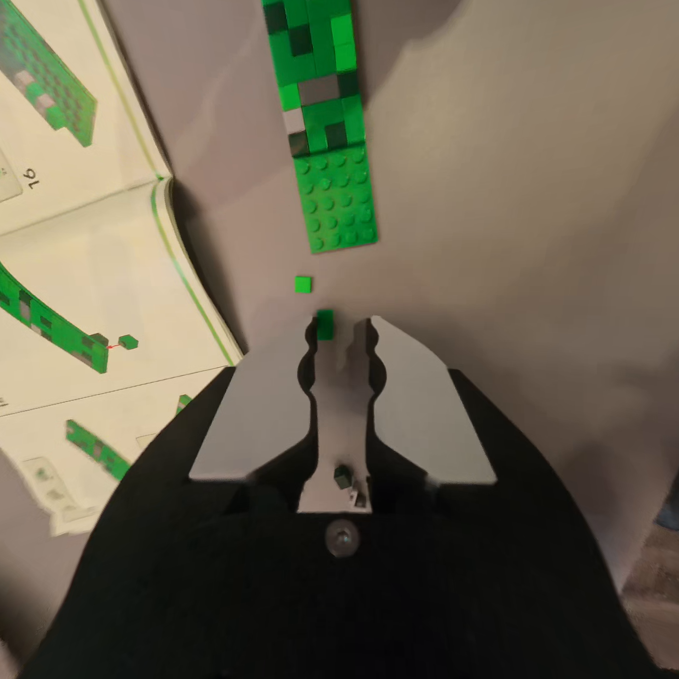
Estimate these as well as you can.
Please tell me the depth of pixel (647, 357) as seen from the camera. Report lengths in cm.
Pixel (647, 357) sits about 14.9 cm away.
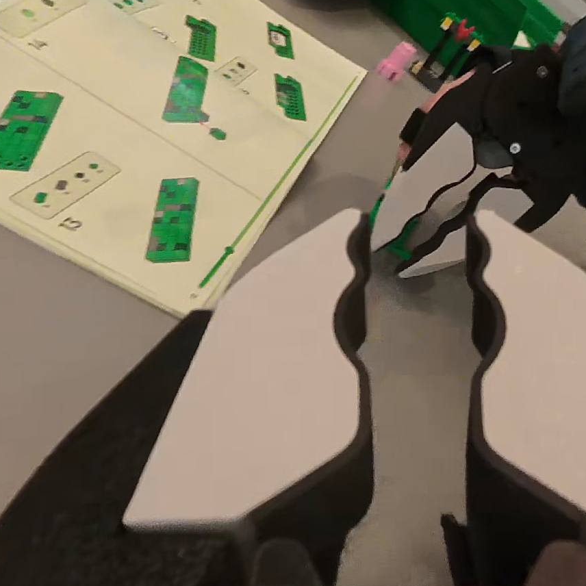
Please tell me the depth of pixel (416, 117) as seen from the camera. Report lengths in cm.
Pixel (416, 117) sits about 32.5 cm away.
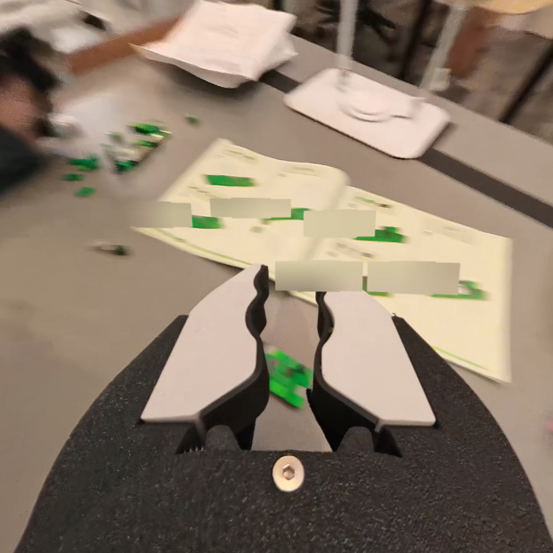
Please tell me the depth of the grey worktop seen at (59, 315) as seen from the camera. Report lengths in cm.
The grey worktop seen at (59, 315) sits about 25.5 cm away.
